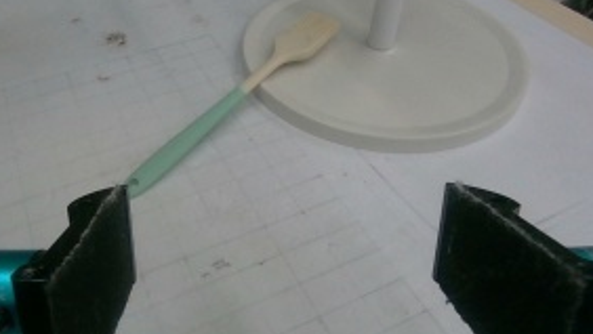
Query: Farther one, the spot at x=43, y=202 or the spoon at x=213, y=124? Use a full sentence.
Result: Given the spot at x=43, y=202 and the spoon at x=213, y=124, the farther one from the lens is the spoon at x=213, y=124.
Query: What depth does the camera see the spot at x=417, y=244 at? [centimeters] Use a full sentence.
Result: Seen from the camera, the spot at x=417, y=244 lies at a depth of 24.9 centimeters.
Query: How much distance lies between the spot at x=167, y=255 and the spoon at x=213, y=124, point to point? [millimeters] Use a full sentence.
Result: The spoon at x=213, y=124 lies at a distance from the spot at x=167, y=255 of about 95 millimeters.
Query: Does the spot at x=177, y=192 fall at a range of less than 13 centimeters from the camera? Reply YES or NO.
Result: NO.
